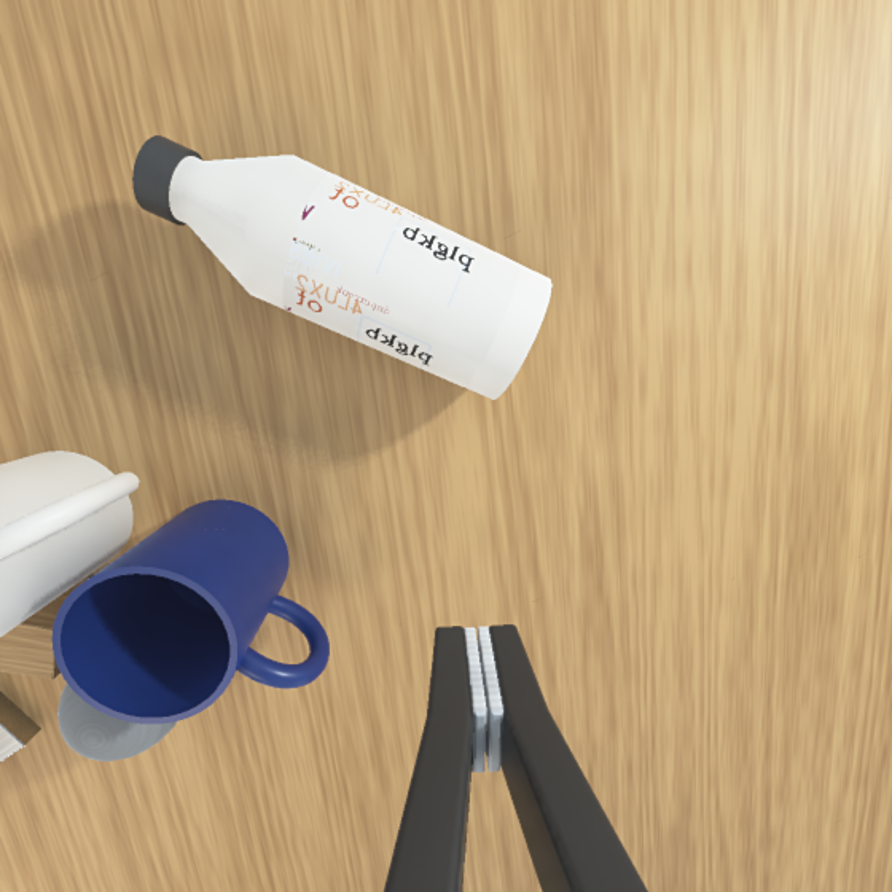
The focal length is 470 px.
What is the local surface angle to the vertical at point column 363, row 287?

about 73 deg

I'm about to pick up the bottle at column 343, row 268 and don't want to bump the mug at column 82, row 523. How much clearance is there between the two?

about 95 millimetres

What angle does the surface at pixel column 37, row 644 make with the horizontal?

about 0 deg

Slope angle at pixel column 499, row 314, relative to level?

about 6 deg

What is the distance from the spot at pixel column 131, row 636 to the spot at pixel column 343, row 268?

about 194 millimetres

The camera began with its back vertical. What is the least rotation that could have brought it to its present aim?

about 77 deg

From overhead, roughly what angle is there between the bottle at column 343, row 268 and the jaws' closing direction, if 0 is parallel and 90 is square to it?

about 24 deg

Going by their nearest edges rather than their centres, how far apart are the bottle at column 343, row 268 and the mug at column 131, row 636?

about 106 millimetres

